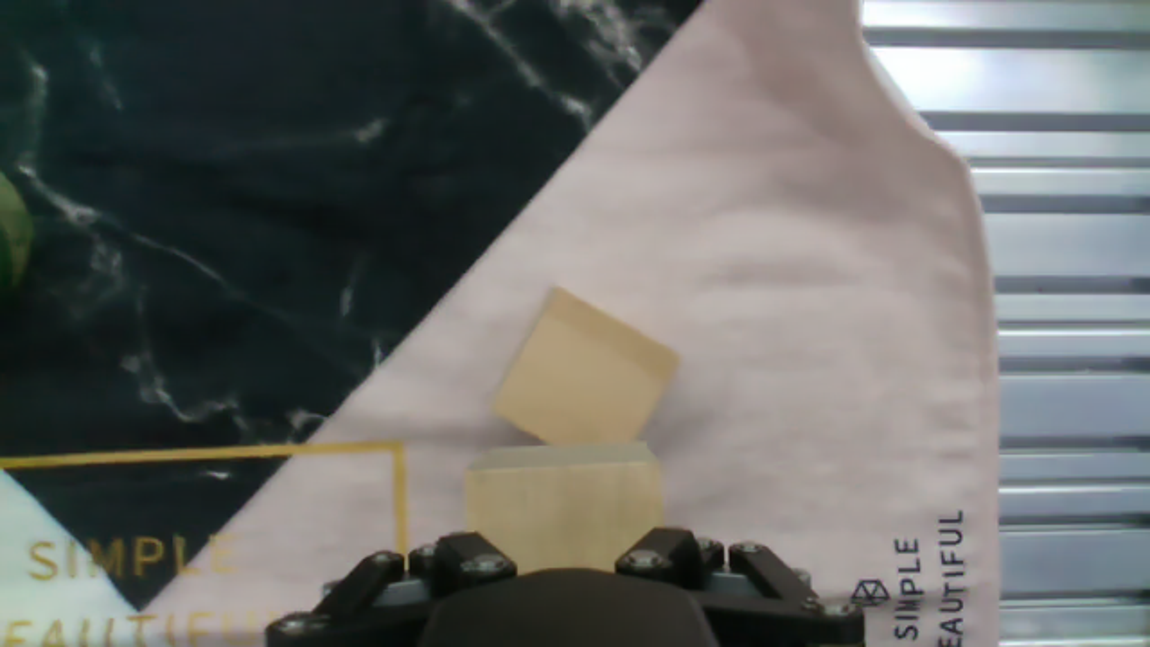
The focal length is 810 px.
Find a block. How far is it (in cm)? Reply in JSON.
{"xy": [584, 385], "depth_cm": 33.4}
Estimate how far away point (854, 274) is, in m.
0.39
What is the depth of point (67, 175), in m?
0.37
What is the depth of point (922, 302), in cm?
39.3
